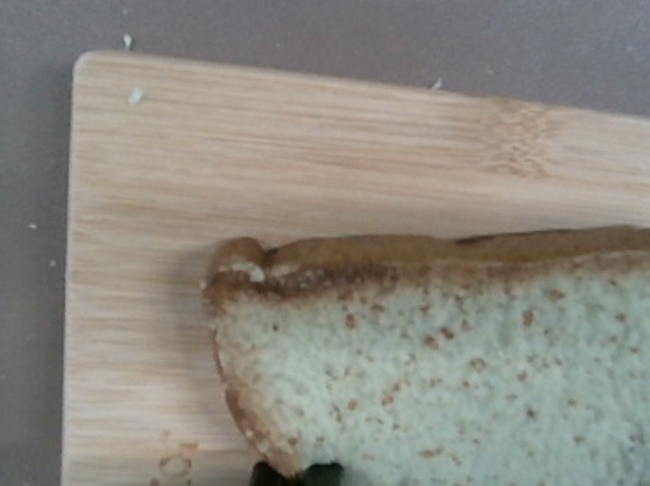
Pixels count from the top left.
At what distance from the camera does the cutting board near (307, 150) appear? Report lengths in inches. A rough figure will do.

6 inches

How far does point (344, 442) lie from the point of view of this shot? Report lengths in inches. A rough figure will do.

6 inches

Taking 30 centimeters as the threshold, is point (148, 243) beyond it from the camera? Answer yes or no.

no

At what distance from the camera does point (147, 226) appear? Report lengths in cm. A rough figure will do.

15 centimeters

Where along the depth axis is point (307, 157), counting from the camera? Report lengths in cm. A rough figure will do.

15 centimeters

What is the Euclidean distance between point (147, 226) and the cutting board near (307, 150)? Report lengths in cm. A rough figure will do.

4 centimeters

